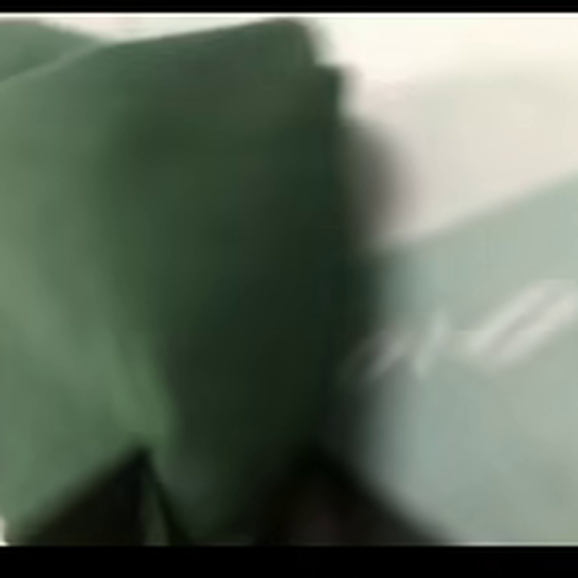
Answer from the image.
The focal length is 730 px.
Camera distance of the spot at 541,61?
109 millimetres
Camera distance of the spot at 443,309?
133 millimetres
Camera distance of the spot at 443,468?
142 millimetres
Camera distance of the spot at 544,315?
119 millimetres
